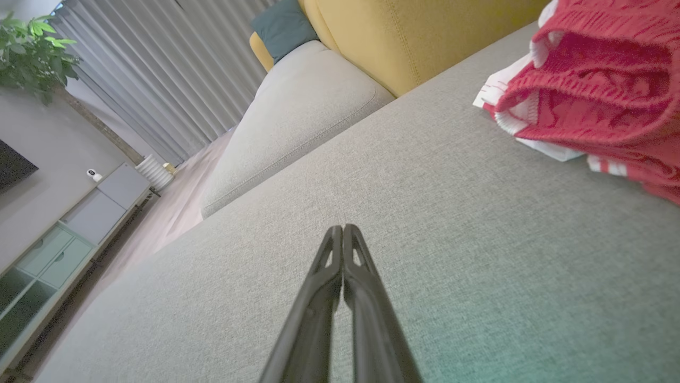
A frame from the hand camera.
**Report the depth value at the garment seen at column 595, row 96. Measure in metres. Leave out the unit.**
0.124

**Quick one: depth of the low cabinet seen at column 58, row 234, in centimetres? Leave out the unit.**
183.3

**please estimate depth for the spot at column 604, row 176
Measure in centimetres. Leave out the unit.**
13.8

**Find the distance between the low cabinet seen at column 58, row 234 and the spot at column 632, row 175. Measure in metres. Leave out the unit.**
2.809

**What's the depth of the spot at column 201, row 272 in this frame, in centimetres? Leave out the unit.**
29.1

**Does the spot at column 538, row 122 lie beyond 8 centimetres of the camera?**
yes

